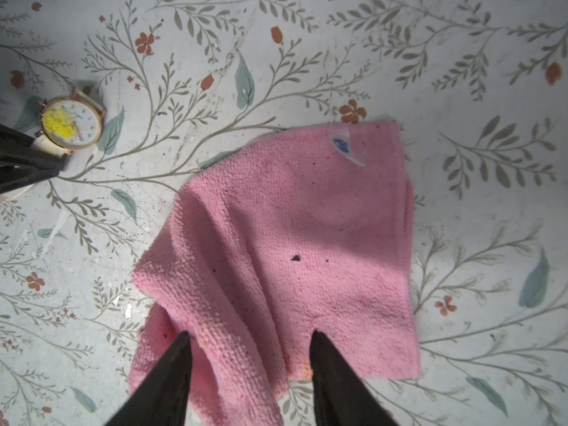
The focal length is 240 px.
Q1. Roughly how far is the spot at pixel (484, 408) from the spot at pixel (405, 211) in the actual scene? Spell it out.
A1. thirteen centimetres

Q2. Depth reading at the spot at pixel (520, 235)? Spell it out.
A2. sixteen centimetres

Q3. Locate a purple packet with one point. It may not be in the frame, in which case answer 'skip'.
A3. skip

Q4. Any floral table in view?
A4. yes

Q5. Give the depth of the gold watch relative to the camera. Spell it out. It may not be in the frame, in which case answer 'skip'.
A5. fourteen centimetres

